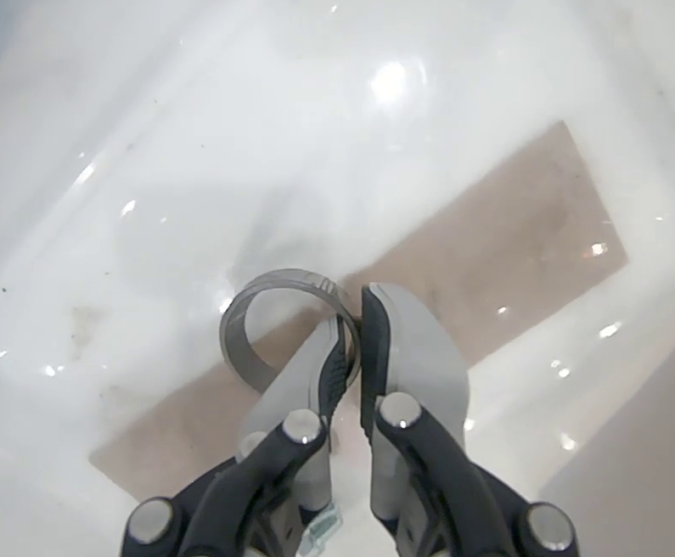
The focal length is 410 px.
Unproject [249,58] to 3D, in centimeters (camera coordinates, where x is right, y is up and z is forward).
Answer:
(-2.6, 6.7, 12.6)

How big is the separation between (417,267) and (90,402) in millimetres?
140

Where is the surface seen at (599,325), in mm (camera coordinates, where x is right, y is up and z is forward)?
(108, -19, 163)

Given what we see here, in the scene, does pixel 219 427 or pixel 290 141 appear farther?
pixel 219 427

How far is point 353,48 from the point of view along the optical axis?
0.420 ft

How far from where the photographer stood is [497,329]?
0.16 meters

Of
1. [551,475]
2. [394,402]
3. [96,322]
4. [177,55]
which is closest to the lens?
[394,402]

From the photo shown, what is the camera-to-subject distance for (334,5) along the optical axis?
124mm

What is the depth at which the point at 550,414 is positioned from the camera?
174 millimetres

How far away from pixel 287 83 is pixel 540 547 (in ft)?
0.44

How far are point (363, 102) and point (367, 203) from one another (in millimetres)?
31

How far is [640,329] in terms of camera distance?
0.539 ft

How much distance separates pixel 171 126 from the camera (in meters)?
0.13

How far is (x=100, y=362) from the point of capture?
151 millimetres

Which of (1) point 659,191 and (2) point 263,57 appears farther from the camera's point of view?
(1) point 659,191

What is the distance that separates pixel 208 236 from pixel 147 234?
2.1 cm

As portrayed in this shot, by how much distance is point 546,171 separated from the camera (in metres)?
0.14

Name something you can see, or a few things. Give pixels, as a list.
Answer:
- clear plastic bin [66,139]
- thin metal ring [253,317]
